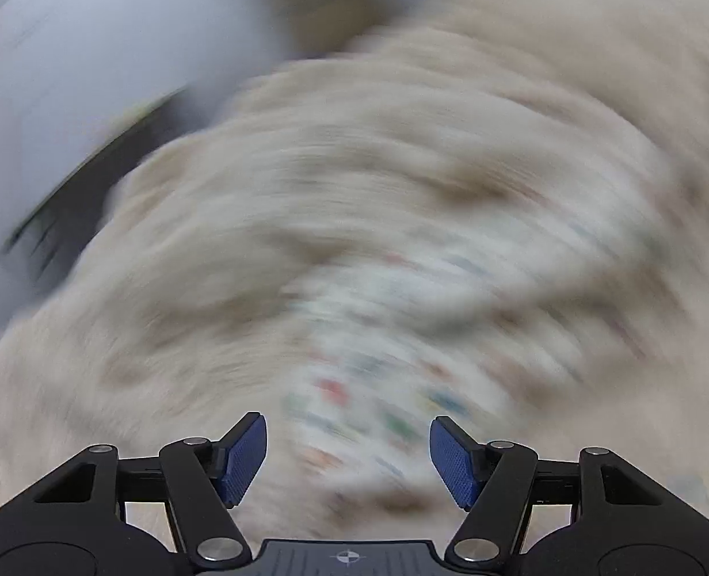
Work out how far point 452,227 is from the camera's viewpoint. approximately 31.3 cm
Which would the camera see as farther away: point 136,66 or point 35,400? point 136,66
how far apart point 452,227 and point 189,333 approximately 23.5 cm
When you look at this picture and think about how far things are from the camera, which would you say is nearer, point 236,266 or point 477,226? point 477,226
What's the z-distance of point 594,129 from the camera? approximately 28.2 cm
Give the depth of point 189,333 relative to the camera. approximately 35.2 cm
